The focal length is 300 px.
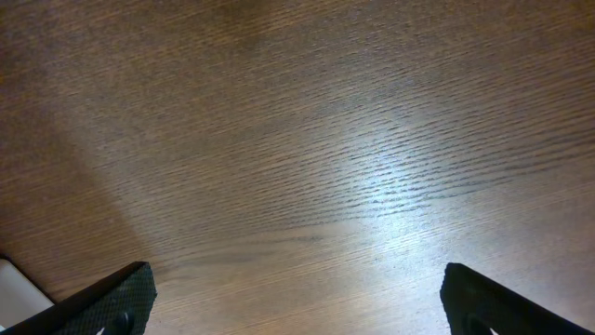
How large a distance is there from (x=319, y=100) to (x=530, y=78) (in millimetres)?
120

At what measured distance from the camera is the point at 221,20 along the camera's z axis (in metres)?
0.133

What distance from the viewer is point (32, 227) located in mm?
173

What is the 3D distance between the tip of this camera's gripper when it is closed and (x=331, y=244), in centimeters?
12.0

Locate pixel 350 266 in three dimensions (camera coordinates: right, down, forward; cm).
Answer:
(4.1, 7.5, 22.5)

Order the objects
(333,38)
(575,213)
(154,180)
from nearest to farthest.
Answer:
(333,38) < (154,180) < (575,213)

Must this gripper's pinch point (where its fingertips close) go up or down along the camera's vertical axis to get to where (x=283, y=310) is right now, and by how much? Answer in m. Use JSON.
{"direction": "down", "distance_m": 0.080}

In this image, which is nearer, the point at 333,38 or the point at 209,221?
the point at 333,38

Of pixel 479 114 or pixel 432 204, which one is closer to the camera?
pixel 479 114

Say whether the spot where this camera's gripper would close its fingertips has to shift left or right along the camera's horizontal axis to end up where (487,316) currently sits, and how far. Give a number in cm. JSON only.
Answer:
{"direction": "right", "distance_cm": 4.7}

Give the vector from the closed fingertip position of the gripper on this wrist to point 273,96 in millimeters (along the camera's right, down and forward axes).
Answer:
(-10, -70, 59)

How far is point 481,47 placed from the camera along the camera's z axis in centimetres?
15.5

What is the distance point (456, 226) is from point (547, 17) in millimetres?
137

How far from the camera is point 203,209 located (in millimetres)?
182

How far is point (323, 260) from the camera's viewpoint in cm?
21.7

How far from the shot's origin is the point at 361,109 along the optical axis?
163 millimetres

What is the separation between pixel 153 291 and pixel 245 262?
0.116 m

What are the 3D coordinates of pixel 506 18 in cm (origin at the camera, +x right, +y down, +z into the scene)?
(10.6, -7.4, 14.9)

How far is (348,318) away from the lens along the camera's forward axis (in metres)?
0.257

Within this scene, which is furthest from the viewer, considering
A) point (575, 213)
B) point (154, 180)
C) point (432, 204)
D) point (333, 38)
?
point (575, 213)

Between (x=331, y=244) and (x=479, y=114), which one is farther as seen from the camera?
(x=331, y=244)

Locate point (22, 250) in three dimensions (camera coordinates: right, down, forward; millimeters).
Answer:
(-164, 51, 180)

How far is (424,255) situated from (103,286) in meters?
0.217

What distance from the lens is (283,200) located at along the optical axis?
0.187 m

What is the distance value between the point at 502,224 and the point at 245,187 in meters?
0.193

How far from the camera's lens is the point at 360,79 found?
155mm

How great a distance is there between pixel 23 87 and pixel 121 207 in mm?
75
